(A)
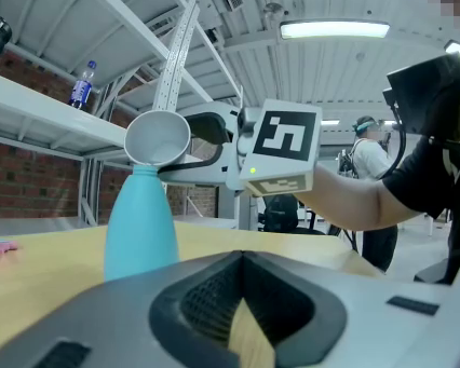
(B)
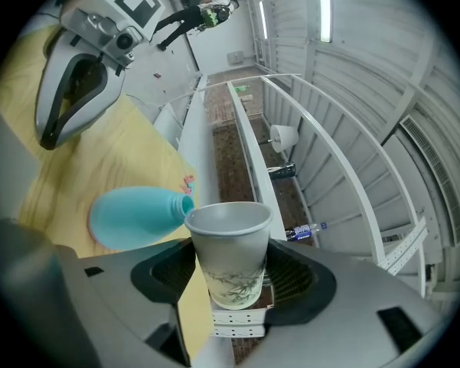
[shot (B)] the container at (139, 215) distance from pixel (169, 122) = 1.57 meters
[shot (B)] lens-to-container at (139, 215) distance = 0.09 meters
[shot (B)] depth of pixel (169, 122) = 1.26 meters
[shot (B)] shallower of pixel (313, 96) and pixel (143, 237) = Pixel (143, 237)
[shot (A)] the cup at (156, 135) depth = 0.20 meters
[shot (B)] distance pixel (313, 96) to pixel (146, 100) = 1.90 meters
